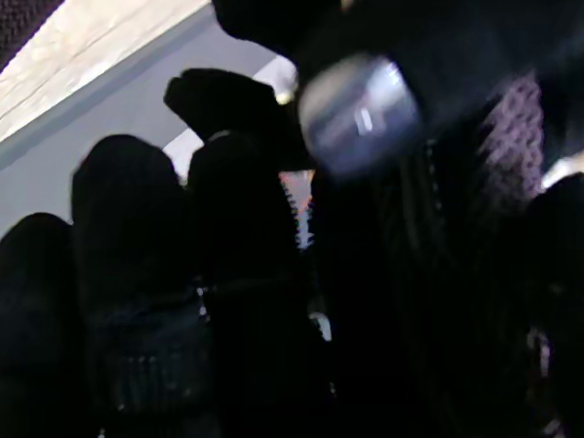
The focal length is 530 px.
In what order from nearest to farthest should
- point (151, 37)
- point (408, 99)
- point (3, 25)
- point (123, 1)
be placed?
point (408, 99) < point (3, 25) < point (123, 1) < point (151, 37)

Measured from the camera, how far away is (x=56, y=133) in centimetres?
43.9

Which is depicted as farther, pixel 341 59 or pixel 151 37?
pixel 151 37

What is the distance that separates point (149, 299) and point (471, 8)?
6.1cm

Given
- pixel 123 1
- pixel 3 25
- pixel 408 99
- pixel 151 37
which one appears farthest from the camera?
pixel 151 37

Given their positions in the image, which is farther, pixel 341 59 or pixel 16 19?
pixel 16 19

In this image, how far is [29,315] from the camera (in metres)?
0.091

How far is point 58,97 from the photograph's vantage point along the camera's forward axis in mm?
441

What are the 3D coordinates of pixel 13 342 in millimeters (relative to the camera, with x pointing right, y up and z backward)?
(-49, -22, -91)

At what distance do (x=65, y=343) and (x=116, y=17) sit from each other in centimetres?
37.7

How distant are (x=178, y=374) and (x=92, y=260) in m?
0.023

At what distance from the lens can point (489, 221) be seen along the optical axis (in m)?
0.093

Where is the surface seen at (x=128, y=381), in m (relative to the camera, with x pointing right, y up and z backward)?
(-0.026, -0.026, -0.081)

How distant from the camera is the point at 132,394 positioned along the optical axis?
0.081 m

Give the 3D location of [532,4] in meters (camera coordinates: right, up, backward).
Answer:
(0.030, 0.027, -0.070)

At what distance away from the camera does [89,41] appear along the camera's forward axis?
15.98 inches

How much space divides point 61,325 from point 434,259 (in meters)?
0.067

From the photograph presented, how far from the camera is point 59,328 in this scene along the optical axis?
92 millimetres

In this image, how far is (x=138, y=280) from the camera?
83 millimetres

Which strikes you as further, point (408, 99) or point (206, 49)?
point (206, 49)

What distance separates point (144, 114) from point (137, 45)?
6.8 centimetres

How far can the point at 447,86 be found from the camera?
7.1cm
